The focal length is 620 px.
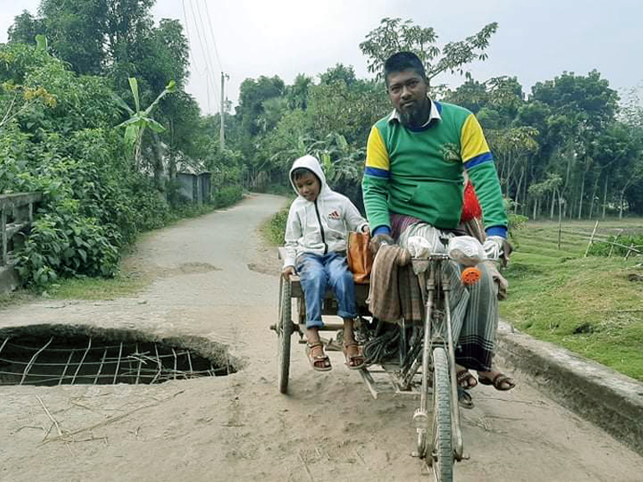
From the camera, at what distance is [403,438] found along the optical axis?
352 centimetres

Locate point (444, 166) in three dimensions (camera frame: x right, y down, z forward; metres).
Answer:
(0.70, -0.43, 3.59)

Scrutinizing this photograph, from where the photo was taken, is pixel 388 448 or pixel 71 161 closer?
pixel 388 448

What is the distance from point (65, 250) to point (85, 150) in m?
4.00

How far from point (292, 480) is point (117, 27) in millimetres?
20566

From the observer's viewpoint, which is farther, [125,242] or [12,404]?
[125,242]

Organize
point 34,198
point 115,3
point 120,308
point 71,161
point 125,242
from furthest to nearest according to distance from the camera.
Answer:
1. point 115,3
2. point 125,242
3. point 71,161
4. point 34,198
5. point 120,308

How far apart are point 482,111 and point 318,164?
27834 mm

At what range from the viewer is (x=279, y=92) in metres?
56.2

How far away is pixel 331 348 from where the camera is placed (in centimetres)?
399

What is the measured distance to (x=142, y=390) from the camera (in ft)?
13.8

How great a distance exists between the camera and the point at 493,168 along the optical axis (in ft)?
11.2

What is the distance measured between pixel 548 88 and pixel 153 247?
3795 centimetres

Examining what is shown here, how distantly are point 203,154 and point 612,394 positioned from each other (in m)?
25.6

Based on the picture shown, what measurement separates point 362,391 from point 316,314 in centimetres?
96

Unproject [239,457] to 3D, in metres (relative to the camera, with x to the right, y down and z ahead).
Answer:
(-0.43, 1.13, 3.22)

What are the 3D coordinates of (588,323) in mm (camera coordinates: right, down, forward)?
(2933, 910, 7019)

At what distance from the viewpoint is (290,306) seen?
4182 millimetres

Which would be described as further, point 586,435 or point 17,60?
point 17,60

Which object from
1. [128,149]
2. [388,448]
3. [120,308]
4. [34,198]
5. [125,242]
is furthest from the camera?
[128,149]

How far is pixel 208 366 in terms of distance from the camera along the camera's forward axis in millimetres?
5629

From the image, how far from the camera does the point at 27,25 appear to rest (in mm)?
21396

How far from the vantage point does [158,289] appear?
868 cm
